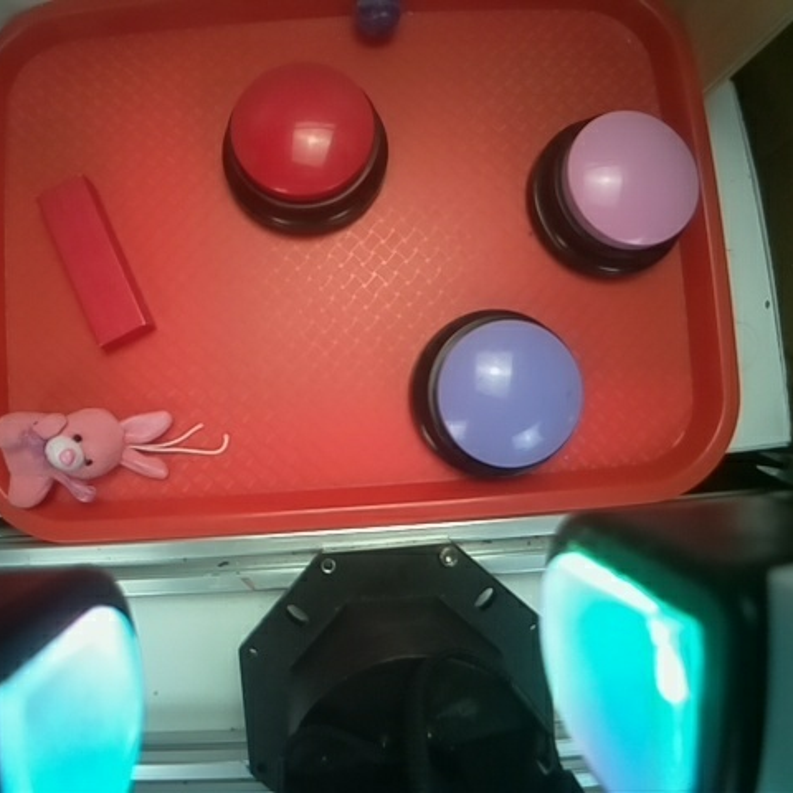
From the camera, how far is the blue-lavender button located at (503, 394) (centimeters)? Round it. 25 centimeters.
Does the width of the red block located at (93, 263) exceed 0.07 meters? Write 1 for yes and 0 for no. 0
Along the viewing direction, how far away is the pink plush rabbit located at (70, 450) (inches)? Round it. 10 inches.
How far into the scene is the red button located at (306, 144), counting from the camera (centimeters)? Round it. 26 centimeters.
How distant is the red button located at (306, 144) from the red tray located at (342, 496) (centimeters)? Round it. 18 centimeters.
